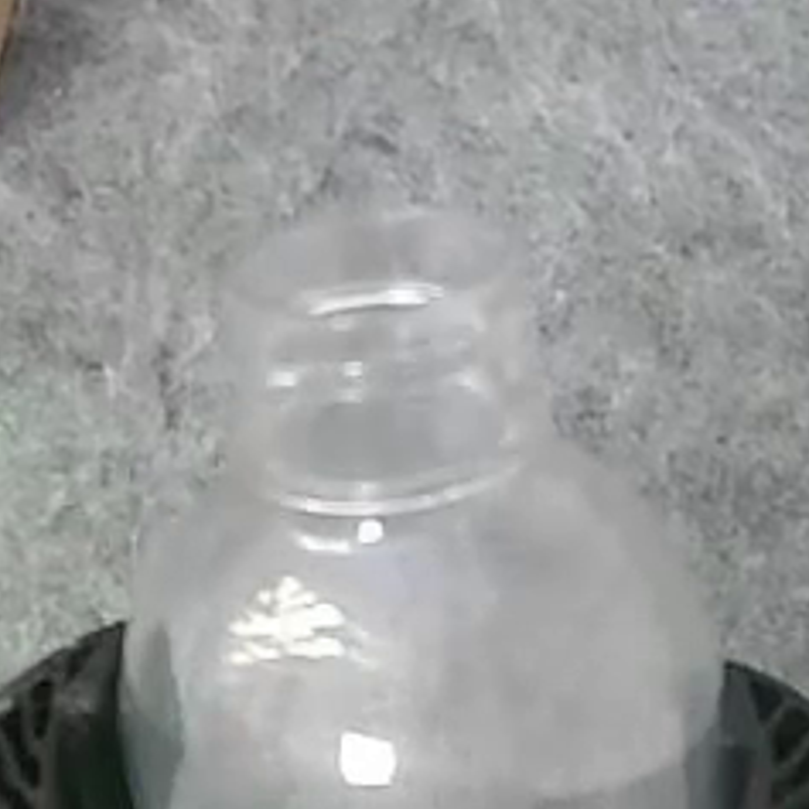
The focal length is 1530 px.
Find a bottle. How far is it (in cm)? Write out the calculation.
Location: (349, 790)
Endpoints: (128, 735), (718, 735)
Size in the image = 718 - 128 = 590 px
Actual size ~ 4.8 cm
Distance = focal length * actual size / size in the image = 1530 * 4.8 / 590 = 12.4 cm
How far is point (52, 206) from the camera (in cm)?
20.5
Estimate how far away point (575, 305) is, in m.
0.207
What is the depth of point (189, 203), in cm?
20.6
